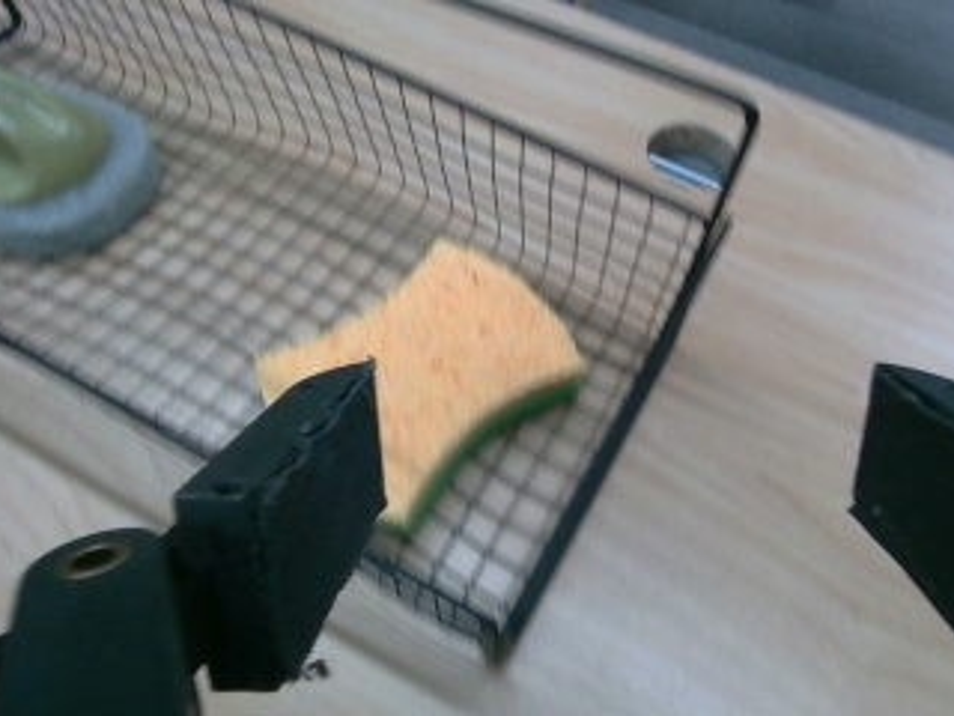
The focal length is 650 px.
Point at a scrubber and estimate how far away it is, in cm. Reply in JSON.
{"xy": [46, 156], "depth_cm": 24.8}
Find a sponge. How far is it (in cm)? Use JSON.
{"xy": [466, 341], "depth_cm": 23.0}
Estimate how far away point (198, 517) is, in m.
0.06
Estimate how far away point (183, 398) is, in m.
0.24
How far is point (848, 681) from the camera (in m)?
0.21
